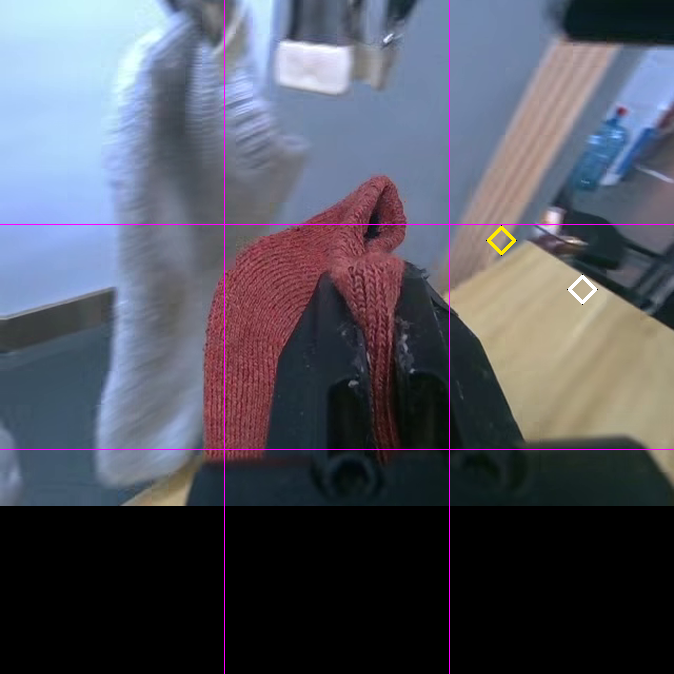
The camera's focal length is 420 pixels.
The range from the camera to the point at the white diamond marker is 40.6cm.
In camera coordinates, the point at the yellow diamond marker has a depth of 39.5cm.
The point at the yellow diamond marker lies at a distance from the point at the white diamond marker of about 9.9cm.
